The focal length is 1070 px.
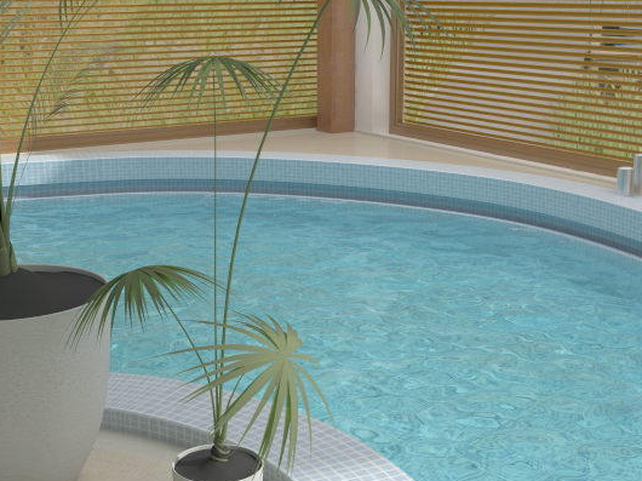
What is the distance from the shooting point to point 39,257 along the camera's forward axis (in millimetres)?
7350

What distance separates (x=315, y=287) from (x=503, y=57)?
452 centimetres

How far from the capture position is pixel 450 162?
9.69 meters

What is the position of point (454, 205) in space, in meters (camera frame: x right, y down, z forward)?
(1.10, -0.29, 8.90)

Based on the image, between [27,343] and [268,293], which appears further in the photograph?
[268,293]

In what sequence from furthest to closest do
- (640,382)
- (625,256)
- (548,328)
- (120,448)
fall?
(625,256) → (548,328) → (640,382) → (120,448)

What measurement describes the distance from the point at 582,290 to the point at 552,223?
168 cm

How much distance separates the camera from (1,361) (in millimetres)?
3074

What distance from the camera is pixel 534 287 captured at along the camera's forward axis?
6.70 metres

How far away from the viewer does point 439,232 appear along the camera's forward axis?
26.8 feet

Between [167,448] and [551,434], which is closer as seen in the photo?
[167,448]

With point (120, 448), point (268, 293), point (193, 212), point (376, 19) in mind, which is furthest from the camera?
point (376, 19)

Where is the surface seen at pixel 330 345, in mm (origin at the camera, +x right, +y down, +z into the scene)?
(45, 546, 5610)

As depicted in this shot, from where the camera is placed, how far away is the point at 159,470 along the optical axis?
358 centimetres

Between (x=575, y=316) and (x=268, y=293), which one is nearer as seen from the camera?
(x=575, y=316)

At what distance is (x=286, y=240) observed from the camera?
7.87 metres

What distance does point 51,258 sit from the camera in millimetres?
7322

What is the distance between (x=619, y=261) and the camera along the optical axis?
289 inches

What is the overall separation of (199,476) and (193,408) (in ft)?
3.51

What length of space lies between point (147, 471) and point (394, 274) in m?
3.61

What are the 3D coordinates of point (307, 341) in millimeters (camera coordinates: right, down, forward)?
(-75, 528, 5678)

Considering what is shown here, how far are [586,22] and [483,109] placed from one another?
7072 millimetres

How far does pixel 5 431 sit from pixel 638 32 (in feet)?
23.2
